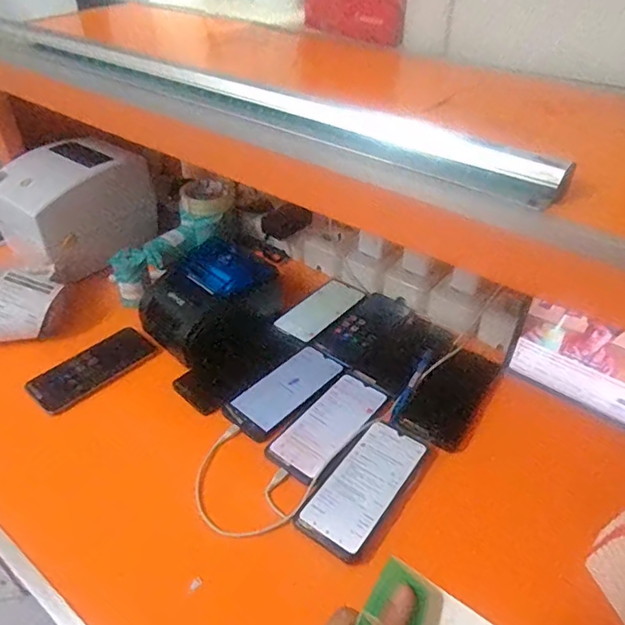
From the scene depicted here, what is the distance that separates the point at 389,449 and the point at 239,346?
261 millimetres

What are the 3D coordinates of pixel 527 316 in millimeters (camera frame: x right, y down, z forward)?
(269, 5, 657)

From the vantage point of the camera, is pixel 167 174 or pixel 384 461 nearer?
pixel 384 461

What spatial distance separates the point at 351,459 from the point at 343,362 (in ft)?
0.55

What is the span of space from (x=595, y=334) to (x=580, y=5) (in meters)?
0.37

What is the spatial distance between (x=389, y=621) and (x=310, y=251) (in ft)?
2.21

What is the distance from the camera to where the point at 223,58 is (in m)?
1.10

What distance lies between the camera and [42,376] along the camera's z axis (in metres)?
0.71

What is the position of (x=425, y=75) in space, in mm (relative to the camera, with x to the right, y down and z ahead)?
(158, -331, 733)

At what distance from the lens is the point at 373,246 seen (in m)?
0.84

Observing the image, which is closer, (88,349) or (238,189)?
(88,349)

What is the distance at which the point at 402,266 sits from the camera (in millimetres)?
810

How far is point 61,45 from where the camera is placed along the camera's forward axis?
0.68 m

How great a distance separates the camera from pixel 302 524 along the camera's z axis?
0.54 m

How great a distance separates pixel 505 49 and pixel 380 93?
187 mm

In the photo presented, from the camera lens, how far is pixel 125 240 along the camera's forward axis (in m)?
0.89

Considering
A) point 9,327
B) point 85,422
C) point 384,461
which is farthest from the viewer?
point 9,327

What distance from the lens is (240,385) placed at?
27.43 inches

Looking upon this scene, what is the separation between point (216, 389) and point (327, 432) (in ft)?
0.55

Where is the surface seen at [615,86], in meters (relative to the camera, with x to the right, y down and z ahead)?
(0.345, -0.258, 0.600)

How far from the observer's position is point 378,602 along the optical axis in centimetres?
28.1

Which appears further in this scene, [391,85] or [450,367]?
[391,85]

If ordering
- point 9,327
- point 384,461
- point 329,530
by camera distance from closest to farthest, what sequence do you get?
1. point 329,530
2. point 384,461
3. point 9,327
